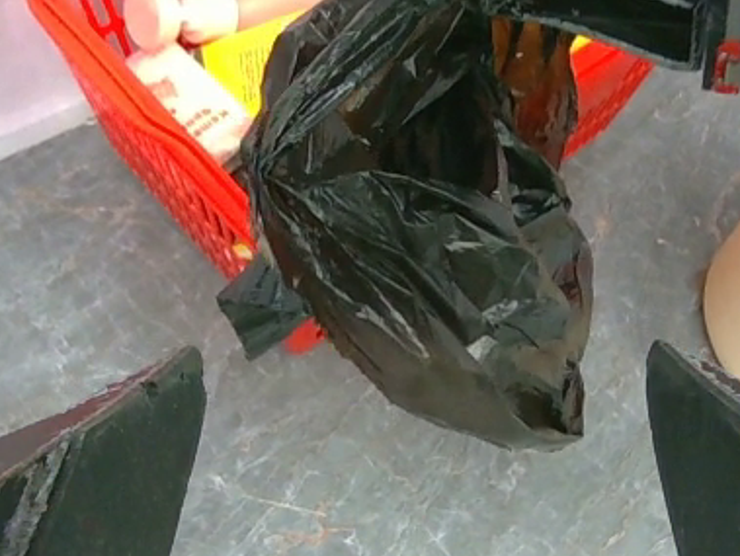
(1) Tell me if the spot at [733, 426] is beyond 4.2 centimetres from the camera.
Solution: Yes
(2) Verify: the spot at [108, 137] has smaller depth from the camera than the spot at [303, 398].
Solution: No
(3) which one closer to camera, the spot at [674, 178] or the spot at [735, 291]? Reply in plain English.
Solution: Measured from the camera, the closer of the spot at [674, 178] and the spot at [735, 291] is the spot at [735, 291].
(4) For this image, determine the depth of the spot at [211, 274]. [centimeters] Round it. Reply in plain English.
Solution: From the lens, the spot at [211, 274] is about 63 centimetres away.
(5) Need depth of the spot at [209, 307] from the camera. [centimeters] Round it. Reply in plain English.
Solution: From the viewpoint of this photo, the spot at [209, 307] is 61 centimetres away.
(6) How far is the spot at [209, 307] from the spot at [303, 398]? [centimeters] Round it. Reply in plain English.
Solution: The distance of the spot at [209, 307] from the spot at [303, 398] is about 11 centimetres.
